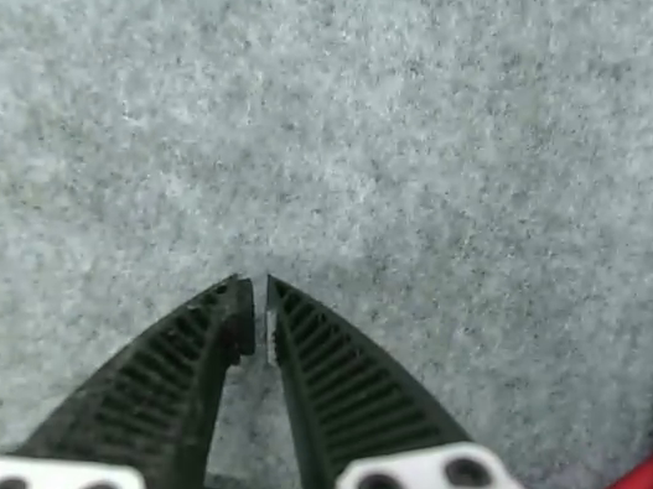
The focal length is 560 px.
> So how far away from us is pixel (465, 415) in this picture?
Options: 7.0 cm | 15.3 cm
15.3 cm
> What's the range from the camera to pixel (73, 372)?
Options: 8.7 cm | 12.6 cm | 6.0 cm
12.6 cm
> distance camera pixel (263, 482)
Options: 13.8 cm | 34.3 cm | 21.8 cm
13.8 cm
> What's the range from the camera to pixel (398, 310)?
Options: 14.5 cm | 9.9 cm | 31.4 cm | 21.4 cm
14.5 cm
